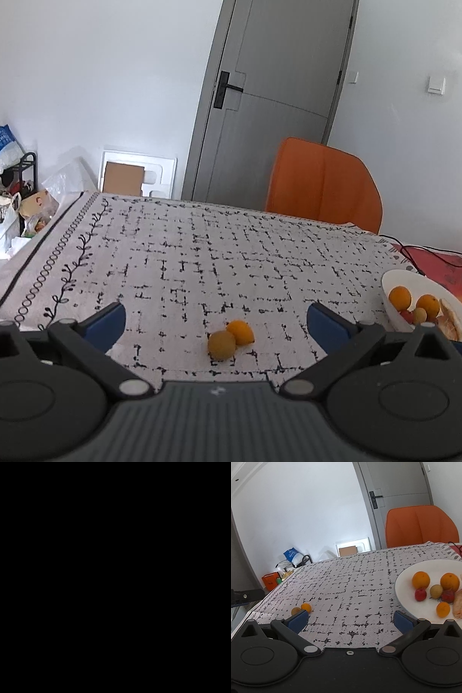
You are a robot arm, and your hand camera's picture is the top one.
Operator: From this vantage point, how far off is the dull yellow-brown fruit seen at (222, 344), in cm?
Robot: 23.5 cm
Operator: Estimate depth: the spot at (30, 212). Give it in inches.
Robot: 52.4 in
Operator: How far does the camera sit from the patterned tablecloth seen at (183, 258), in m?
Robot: 0.371 m
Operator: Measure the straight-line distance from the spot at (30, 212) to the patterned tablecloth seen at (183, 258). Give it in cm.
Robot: 146.2 cm
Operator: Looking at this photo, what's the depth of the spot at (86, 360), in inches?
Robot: 2.5 in
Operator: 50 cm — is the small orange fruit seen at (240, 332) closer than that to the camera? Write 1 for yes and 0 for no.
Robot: 1
